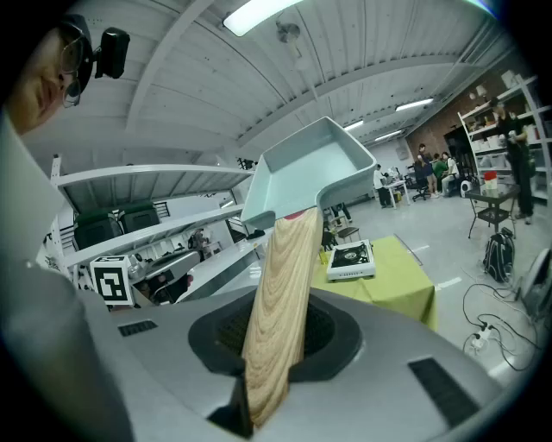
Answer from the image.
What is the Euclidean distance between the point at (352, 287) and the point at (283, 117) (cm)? They're about 251.6 centimeters apart.
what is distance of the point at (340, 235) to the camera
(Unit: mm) That's 2263 millimeters.
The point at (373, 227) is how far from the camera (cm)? Depth: 286.4 centimeters.
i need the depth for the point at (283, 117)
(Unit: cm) It's 191.3 centimeters away.
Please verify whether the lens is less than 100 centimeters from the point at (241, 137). nope
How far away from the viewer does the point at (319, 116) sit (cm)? Roughly 241.6 centimeters from the viewpoint.
